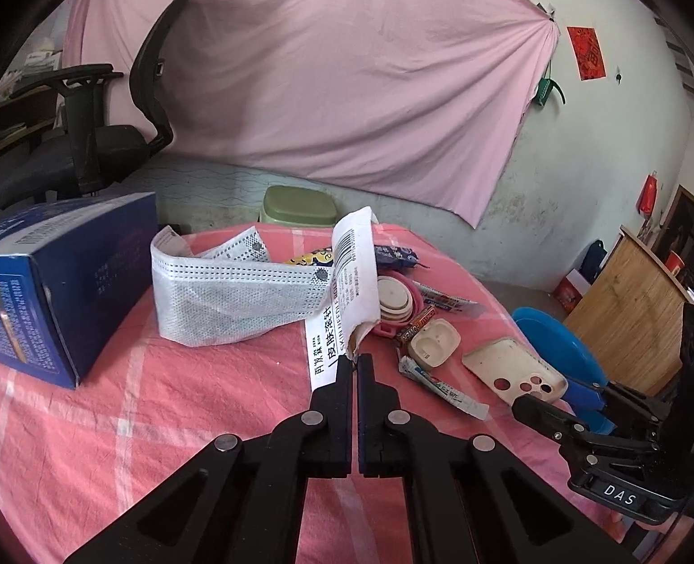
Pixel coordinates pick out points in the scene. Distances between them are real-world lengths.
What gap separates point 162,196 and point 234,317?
1.020 m

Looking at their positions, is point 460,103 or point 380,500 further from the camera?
point 460,103

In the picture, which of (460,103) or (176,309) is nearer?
(176,309)

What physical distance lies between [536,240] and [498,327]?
4.874ft

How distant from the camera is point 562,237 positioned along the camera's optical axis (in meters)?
1.343

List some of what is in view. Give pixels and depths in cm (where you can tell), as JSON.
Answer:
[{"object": "round pink case", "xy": [394, 299], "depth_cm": 20.1}, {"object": "earbud tray", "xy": [434, 344], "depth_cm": 18.4}, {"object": "pink checked cloth", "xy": [169, 416], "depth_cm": 9.8}, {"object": "crumpled face mask", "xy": [242, 295], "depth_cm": 12.2}, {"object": "blue carton", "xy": [57, 282]}, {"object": "white skin-needle-roller box", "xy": [353, 277]}]

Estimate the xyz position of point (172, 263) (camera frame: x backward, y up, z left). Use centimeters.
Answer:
(-10.5, 0.9, 7.8)

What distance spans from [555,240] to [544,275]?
0.925 ft

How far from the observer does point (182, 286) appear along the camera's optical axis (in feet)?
0.359

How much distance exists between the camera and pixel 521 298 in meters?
1.445

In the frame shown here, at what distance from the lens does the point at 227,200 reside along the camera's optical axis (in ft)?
3.024

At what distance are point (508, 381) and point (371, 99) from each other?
88.5 cm

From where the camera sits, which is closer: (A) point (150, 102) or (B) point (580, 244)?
(A) point (150, 102)

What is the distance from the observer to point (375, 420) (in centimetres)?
7.8

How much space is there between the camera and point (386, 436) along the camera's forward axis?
7.2 centimetres

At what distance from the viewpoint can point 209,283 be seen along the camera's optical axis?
11.4 cm

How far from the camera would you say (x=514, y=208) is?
116.2 centimetres

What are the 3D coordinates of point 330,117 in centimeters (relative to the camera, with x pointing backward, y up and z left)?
(-77.0, 52.6, 5.5)
